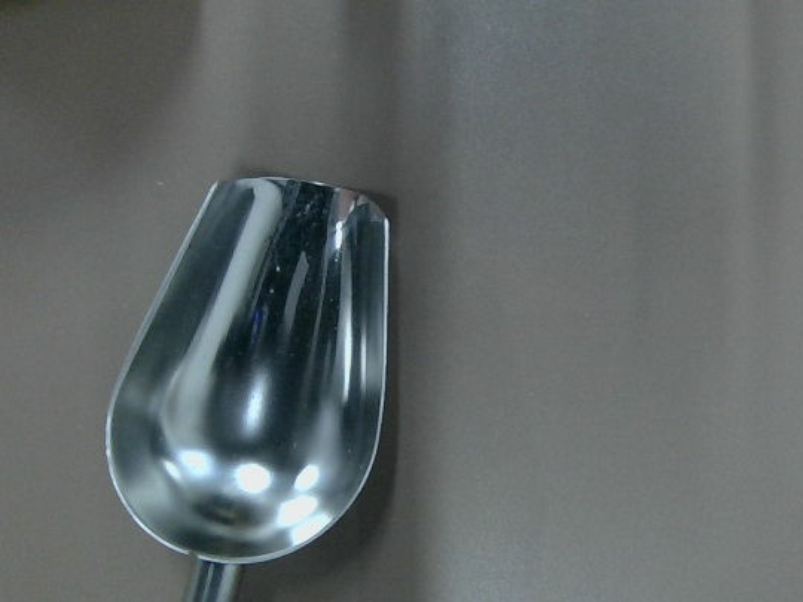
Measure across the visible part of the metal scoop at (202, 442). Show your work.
True size ≈ 9.4 cm
Edges: (105, 430), (372, 464)
Size in pixels = sqrt((372 - 105)^2 + (464 - 430)^2) = 269 px
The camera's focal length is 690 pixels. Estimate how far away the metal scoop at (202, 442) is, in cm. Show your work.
Depth = focal length * true size / size in pixels = 690 * 9.4 / 269 = 24.1 cm
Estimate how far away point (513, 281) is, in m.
0.277
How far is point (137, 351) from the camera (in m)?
0.248
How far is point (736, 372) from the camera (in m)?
0.277
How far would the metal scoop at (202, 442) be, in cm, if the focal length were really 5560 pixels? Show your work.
Depth = focal length * true size / size in pixels = 5560 * 9.4 / 269 = 194.3 cm
